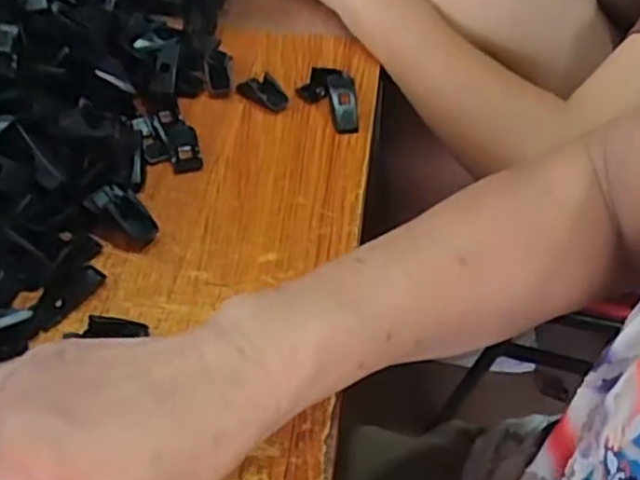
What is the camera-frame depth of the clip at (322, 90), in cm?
48.5
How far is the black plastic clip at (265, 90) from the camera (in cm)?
48.2
